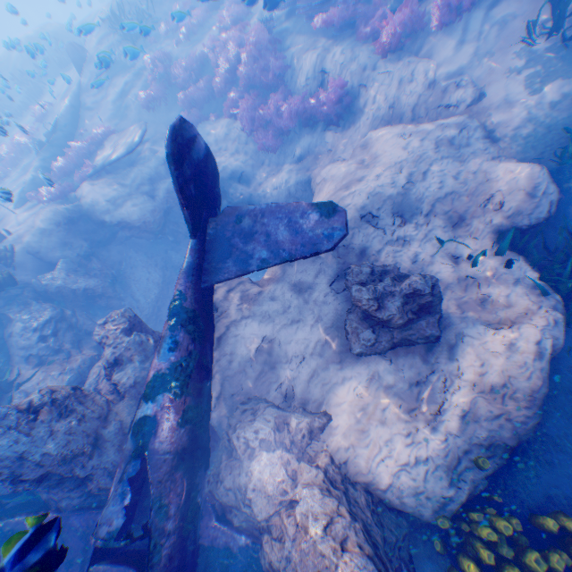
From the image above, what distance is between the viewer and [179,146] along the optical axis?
4.50 meters

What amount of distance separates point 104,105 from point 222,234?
50.4 ft

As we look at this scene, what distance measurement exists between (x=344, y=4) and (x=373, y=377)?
11671 millimetres

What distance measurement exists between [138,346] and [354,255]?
4696 mm

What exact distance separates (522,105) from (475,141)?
1236 mm

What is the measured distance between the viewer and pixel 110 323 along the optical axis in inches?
240

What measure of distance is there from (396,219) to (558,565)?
5444mm

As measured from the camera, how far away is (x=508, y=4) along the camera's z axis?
709cm

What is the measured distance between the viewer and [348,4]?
365 inches

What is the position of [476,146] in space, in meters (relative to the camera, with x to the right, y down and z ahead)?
(4.34, -3.18, 6.50)

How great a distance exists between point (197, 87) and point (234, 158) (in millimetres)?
4919

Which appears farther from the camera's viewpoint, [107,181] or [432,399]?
[107,181]

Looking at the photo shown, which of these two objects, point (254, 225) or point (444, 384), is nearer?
point (444, 384)

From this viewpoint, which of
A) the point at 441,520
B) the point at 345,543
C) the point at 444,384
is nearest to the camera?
the point at 345,543

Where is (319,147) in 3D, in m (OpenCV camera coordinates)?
(1.20, -4.95, 10.25)

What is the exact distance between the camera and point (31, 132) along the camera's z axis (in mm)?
16375

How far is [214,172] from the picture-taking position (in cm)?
589

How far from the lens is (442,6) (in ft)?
24.4

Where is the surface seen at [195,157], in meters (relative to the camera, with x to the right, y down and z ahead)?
(-1.60, -2.26, 5.04)

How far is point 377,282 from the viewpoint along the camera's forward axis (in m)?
4.69

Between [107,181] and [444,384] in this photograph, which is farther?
[107,181]

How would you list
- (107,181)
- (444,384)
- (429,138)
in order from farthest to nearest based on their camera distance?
(107,181), (429,138), (444,384)

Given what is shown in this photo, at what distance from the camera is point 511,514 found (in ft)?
12.4
